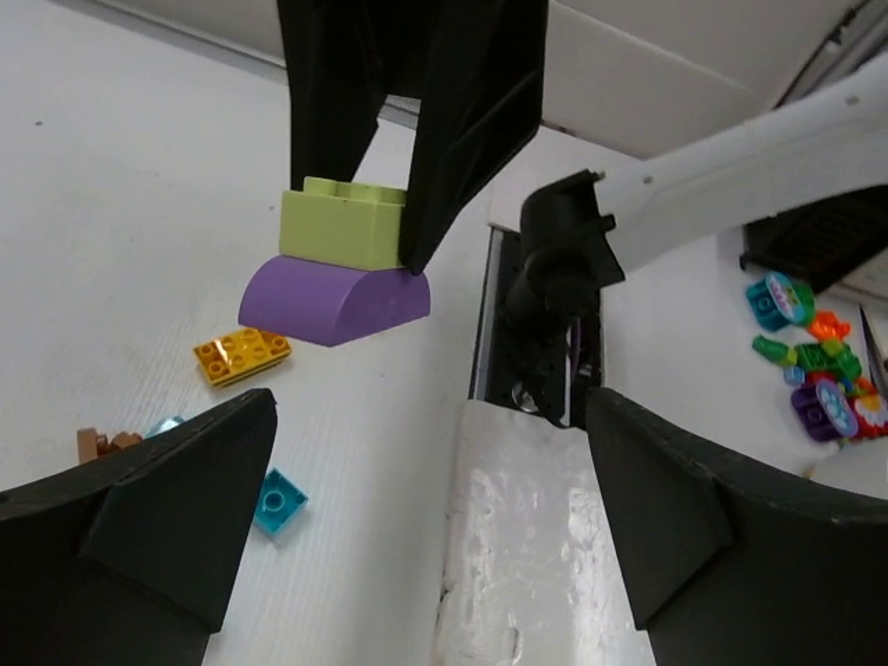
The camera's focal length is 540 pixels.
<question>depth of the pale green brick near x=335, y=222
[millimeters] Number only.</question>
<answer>155</answer>
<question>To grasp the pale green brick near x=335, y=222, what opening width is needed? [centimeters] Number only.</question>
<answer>2.5</answer>
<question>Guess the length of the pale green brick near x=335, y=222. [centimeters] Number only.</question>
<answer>3.5</answer>
